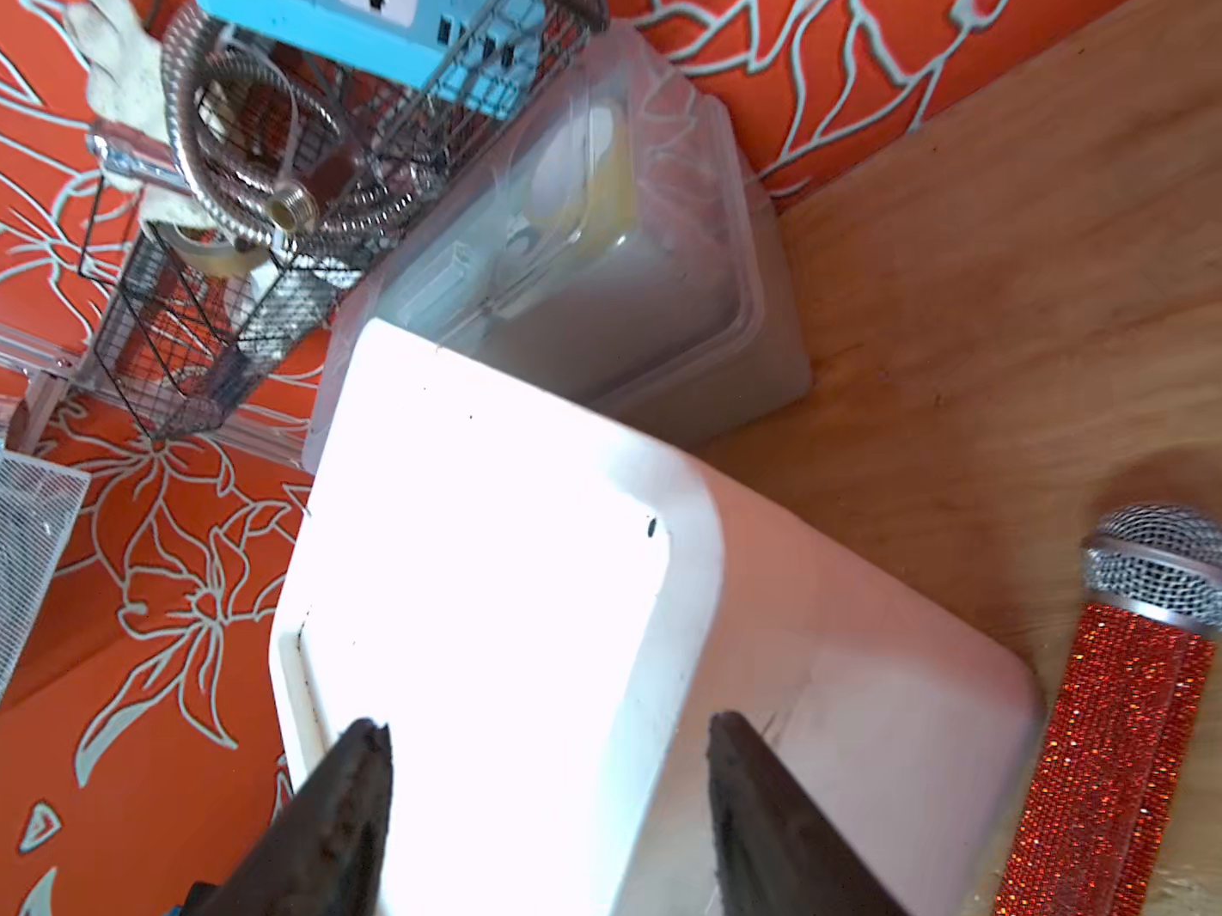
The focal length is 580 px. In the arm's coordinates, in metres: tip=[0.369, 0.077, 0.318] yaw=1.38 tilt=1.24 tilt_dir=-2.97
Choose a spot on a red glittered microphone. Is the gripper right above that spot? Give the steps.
Red glittered microphone: at (1166, 567)
Where the gripper would land: (1014, 824)
Offset right in the picture ~ 0.092 m
Offset up in the picture ~ 0.079 m
Picture right, in the arm's axes = (cos(yaw), sin(yaw)) = (cos(1.38), sin(1.38)) = (0.190, 0.982)
Picture up, in the arm's axes = (-sin(yaw), cos(yaw)) = (-0.982, 0.190)
Move = offset right * picture right + offset up * picture up = 0.092 * (0.190, 0.982) + 0.079 * (-0.982, 0.190) = (-0.060, 0.105) m
Target = tip + move = (0.369, 0.077) + (-0.060, 0.105) = (0.309, 0.182) m
Length of the move = sqrt((-0.060)**2 + 0.105**2) = 0.121 m
Lined up (within 0.02 m)? 0.121 >= 0.02, so no
